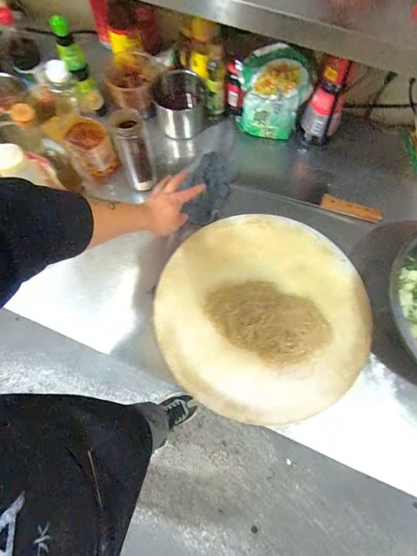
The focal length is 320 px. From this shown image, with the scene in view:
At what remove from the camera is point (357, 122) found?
2.544ft

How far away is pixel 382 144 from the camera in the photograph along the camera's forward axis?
2.567 ft

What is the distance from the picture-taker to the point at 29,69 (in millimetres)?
713

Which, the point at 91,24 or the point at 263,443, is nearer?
the point at 91,24

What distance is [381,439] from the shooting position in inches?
22.44

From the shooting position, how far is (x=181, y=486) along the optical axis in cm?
120.3

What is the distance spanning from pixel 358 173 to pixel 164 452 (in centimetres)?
117.3

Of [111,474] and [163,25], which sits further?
[163,25]

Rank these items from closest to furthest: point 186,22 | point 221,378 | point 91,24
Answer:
point 221,378
point 186,22
point 91,24

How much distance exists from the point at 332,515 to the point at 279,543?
23.0 centimetres

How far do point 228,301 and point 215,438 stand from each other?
88.9 cm

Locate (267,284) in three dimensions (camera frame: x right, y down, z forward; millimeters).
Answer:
(116, 12, 619)

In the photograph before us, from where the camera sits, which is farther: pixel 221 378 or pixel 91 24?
pixel 91 24

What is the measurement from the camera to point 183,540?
114.3cm

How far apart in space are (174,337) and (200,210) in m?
0.288

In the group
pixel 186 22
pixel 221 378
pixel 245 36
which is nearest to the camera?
pixel 221 378

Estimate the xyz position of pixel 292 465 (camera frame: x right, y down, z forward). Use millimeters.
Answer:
(332, 736, 1249)

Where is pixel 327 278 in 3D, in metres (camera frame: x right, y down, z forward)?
(0.238, 0.001, 0.634)

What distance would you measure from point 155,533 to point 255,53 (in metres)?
1.488

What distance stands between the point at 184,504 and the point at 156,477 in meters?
0.140

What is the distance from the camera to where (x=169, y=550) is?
1.127m

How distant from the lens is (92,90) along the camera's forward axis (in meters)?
0.750

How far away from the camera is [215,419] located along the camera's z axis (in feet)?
4.203
